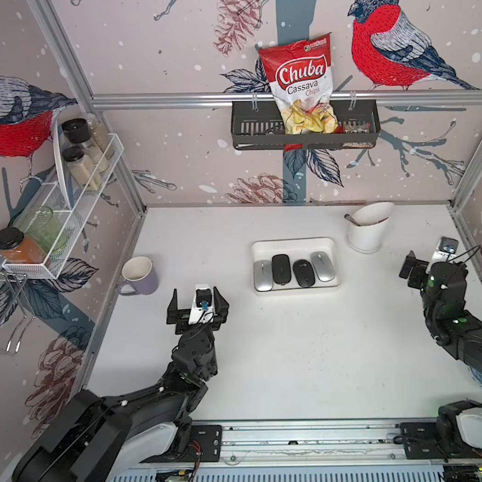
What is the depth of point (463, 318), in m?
0.642
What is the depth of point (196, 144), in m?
1.088
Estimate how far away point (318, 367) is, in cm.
85.5
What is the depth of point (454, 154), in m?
1.157
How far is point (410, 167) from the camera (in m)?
1.184
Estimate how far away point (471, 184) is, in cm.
117.8
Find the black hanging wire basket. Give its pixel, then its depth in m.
(256, 125), 0.950 m
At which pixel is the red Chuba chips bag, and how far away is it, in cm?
(306, 107), 86.7 cm
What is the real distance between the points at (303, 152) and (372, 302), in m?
0.540
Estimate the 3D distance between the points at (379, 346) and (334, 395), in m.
0.177
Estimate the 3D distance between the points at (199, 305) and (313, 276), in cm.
41.8
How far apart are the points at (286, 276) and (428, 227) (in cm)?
54.6
